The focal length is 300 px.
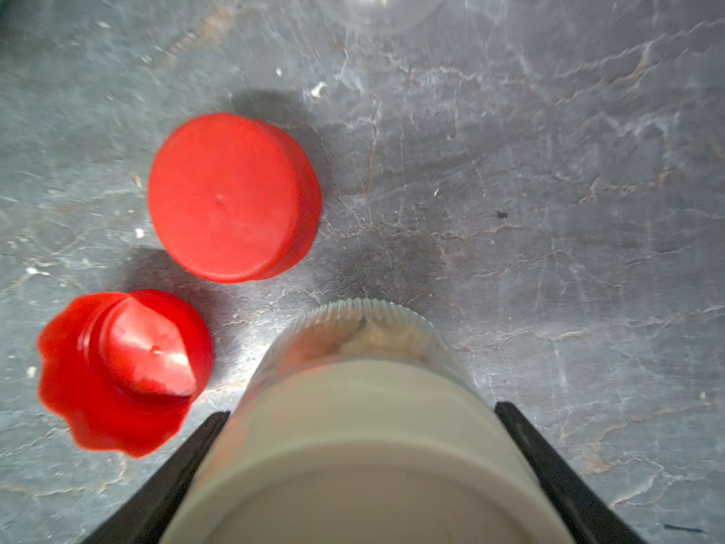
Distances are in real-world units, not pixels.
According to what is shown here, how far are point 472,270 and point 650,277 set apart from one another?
0.09 m

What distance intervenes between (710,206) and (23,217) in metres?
0.35

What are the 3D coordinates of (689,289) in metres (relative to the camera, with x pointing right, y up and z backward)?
(0.164, -0.008, -0.157)

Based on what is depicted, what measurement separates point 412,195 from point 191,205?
0.325ft

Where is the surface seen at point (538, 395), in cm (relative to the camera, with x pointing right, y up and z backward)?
(9.4, -6.1, -16.7)

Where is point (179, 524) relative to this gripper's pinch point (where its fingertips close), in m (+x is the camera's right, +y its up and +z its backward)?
(-0.032, 0.005, 0.040)

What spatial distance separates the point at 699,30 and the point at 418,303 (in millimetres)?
170

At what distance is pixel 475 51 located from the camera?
0.14 meters

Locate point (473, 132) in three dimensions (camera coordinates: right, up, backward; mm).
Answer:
(53, 63, -145)

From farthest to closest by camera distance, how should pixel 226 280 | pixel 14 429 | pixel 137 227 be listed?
pixel 14 429 > pixel 137 227 > pixel 226 280

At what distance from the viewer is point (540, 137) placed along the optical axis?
14.5cm

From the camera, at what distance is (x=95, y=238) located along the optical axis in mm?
156

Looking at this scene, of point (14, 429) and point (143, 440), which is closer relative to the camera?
point (143, 440)

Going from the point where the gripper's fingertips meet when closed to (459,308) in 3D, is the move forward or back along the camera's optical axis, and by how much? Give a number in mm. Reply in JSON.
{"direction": "forward", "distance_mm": 63}

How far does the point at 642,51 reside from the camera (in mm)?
139

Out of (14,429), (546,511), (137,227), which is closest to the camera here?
(546,511)

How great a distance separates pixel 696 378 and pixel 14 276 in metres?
0.37

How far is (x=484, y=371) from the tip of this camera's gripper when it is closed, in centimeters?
9.5

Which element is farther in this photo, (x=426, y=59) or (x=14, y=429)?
(x=14, y=429)

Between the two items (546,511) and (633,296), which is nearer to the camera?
(546,511)

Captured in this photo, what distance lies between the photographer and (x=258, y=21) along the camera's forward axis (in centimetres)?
13.8

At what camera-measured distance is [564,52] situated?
13.9 cm

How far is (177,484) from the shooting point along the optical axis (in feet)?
0.22

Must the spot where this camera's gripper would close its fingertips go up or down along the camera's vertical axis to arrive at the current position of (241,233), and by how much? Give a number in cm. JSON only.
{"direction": "up", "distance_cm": 6.3}

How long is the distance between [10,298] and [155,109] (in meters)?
0.13

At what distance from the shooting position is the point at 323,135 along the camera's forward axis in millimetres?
146

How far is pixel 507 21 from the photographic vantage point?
137 millimetres
